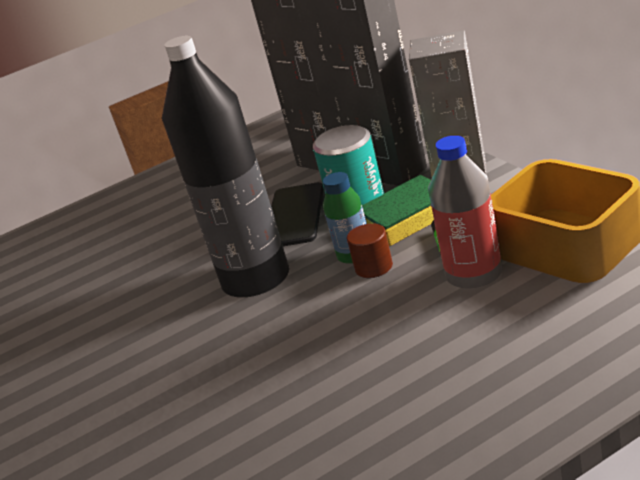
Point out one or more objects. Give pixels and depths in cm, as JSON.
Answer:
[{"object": "cylinder", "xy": [369, 250], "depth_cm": 107.6}, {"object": "sponge", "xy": [401, 209], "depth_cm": 115.4}]

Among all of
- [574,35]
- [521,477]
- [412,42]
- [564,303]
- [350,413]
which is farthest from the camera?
[574,35]

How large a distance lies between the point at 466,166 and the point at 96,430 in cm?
47.5

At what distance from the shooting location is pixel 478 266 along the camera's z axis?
1.020 meters

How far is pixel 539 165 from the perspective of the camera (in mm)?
1096

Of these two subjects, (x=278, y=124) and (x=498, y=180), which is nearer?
(x=498, y=180)

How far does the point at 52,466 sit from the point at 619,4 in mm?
3711

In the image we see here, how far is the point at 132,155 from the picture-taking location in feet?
10.894

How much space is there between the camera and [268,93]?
415.2cm

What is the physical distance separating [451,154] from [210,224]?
11.53 inches

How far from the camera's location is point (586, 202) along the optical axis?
3.560ft

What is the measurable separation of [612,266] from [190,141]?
474 millimetres

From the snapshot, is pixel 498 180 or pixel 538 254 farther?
pixel 498 180

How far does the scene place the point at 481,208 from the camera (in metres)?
0.989

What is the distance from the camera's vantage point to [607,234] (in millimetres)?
979

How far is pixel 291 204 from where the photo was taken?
4.195ft

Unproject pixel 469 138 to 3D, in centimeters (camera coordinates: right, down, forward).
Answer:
(18.9, -12.9, 118.6)

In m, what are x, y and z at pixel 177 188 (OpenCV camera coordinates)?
(-0.217, -0.078, 1.423)
